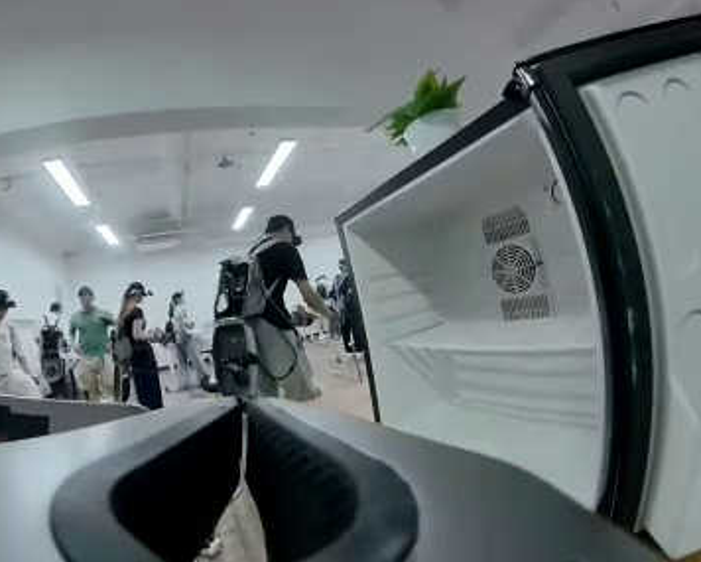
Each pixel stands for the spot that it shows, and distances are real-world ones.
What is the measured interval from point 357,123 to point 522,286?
1.718 m

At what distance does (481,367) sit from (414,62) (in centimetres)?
242.1

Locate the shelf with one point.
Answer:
(538, 346)

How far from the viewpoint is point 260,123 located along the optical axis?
1.480 metres

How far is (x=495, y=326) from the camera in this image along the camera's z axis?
0.553 meters

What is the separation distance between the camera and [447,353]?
2.051 ft

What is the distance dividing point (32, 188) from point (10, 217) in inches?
37.73

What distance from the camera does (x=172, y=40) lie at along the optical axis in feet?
3.657

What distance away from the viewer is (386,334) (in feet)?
1.824

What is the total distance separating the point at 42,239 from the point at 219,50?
14.979ft

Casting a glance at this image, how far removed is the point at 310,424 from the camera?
3.38 inches

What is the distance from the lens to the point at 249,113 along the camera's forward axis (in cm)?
136.3

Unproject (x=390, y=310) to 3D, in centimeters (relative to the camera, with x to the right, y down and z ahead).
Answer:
(7.4, 5.4, 56.7)

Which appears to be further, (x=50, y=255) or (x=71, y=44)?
(x=50, y=255)

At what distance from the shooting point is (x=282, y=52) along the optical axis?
147.1cm

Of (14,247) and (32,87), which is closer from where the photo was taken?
(32,87)

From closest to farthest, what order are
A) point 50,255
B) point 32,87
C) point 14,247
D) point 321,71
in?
point 32,87, point 321,71, point 14,247, point 50,255

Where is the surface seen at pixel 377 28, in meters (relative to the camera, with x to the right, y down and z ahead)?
(0.349, -1.934, 1.954)
